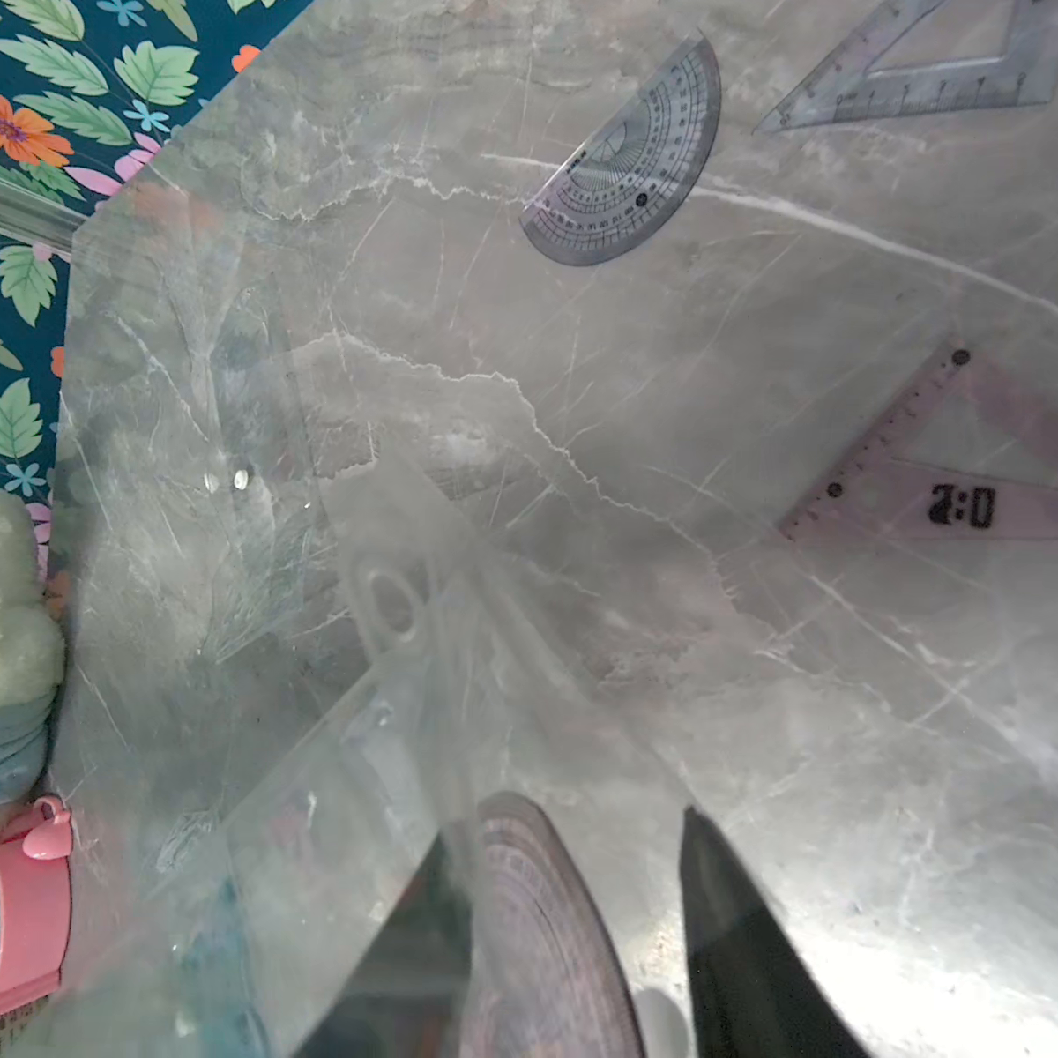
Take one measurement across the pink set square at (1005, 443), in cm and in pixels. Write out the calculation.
True span ≈ 4.5 cm
Opposite edges: (1003, 370), (1008, 538)
Apparent span = √((1008 − 1003)² + (538 − 370)²) = 168 px
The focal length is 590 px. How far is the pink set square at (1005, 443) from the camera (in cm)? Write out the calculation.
Depth = focal length × true span ÷ apparent span = 590 × 4.5 ÷ 168 = 15.8 cm
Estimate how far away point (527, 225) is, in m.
0.274
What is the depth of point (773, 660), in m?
0.196
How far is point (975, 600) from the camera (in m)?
0.168
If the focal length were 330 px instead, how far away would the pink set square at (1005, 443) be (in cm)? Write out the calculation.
Depth = focal length × true span ÷ apparent span = 330 × 4.5 ÷ 168 = 8.8 cm
